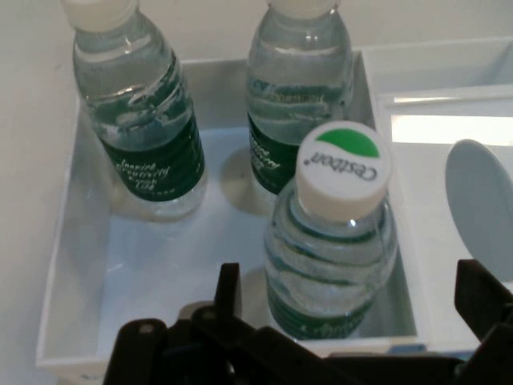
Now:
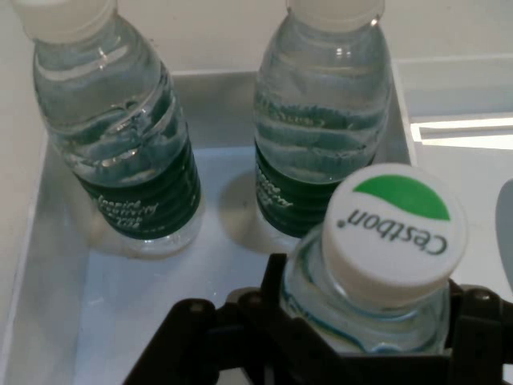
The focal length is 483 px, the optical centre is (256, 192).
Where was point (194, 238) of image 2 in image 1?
[199, 204]
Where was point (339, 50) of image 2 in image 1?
[308, 35]
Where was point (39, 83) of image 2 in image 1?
[77, 63]
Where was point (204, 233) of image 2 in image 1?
[208, 200]
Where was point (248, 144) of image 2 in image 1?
[244, 124]
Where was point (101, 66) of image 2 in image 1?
[126, 52]
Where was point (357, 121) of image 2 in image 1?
[327, 93]
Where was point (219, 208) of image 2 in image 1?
[220, 179]
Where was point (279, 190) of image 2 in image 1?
[268, 153]
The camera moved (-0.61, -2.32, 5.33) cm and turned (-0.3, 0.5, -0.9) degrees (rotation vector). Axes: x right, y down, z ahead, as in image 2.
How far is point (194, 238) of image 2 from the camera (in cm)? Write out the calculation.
Match in image 1: (199, 204)
Lens distortion: small
Without the rotation = (199, 204) rotated by (0.3, -0.5, 0.9) degrees = (195, 201)
Shift in y = 201 − 238 = -37 px
Pixels from centre = 201 − 192 = 9 px
Depth = (focal length × move down − pixels from centre × move ahead) / shift = (483 × (-2.32) − 9 × 5.33) / (-37) = (-1120.56 − 47.97) / (-37) = -1168.53 / (-37) = 31.6 cm
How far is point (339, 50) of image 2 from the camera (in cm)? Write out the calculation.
Match in image 1: (308, 35)
Lens distortion: small
Without the rotation = (308, 35) rotated by (0.3, -0.5, 0.9) degrees = (306, 33)
Shift in x = 306 − 339 = -33 px
Pixels from centre = 306 − 256 = 50 px
Depth = (focal length × move right − pixels from centre × move ahead) / shift = (483 × (-0.61) − 50 × 5.33) / (-33) = (-294.63 − 266.5) / (-33) = -561.13 / (-33) = 17.0 cm
